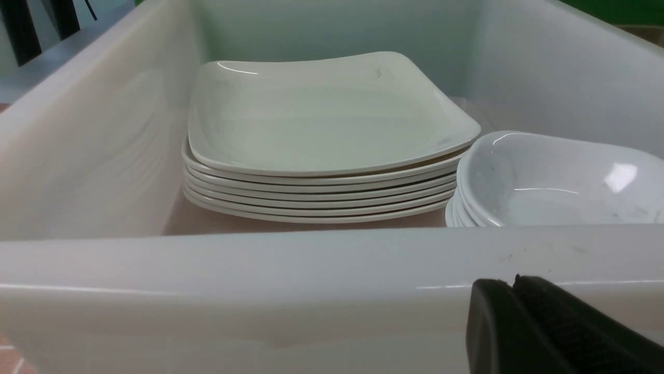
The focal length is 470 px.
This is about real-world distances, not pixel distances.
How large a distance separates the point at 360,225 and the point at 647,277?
0.240 meters

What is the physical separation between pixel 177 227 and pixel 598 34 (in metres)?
0.366

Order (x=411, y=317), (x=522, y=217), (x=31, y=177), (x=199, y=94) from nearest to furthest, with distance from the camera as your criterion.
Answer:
(x=411, y=317)
(x=31, y=177)
(x=522, y=217)
(x=199, y=94)

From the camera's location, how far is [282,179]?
333 millimetres

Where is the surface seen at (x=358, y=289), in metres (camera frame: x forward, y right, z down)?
(0.135, 0.007, 0.028)

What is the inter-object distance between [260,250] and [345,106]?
33.8 centimetres

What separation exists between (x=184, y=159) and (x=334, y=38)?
306 millimetres

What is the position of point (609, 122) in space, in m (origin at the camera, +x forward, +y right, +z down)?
(0.351, 0.205, -0.053)

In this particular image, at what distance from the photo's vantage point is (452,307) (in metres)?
0.135

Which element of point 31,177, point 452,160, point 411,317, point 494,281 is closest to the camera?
point 494,281

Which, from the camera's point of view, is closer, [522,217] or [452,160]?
[522,217]

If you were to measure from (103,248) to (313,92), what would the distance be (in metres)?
0.366

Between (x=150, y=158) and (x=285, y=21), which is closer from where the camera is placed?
(x=150, y=158)

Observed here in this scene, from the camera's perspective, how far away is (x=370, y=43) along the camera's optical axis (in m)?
0.583

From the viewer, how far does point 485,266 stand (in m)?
0.140

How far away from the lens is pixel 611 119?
1.145 feet

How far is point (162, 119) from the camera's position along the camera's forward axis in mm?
396

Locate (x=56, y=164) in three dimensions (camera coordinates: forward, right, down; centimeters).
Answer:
(24.5, -14.4, -1.5)

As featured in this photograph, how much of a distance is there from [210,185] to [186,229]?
4.9 cm

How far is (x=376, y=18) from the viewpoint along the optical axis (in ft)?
1.859

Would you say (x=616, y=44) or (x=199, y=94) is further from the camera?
(x=199, y=94)

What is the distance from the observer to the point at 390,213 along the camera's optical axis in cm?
35.0

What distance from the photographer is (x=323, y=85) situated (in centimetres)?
49.9
